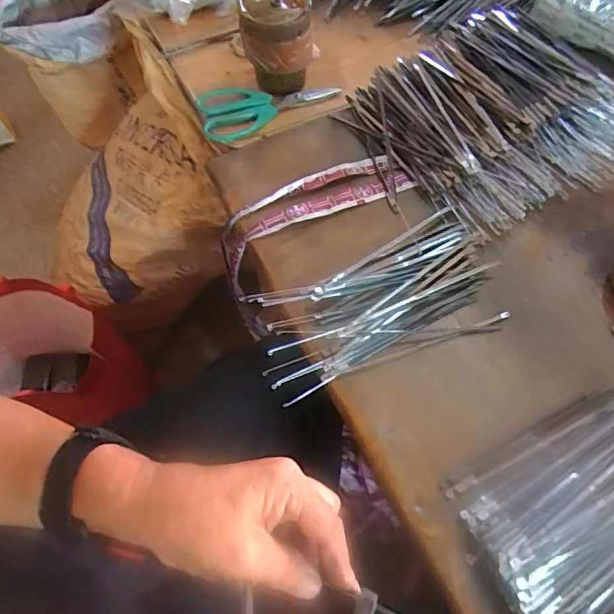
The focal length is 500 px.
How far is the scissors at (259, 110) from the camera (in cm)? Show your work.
Edge pixels: (197, 97), (336, 97)
True span parallel to the image plane ≈ 17.8 cm
Apparent span = 336 − 197 = 139 px
Distance = focal length × true span ÷ apparent span = 500 × 17.8 ÷ 139 = 64.0 cm
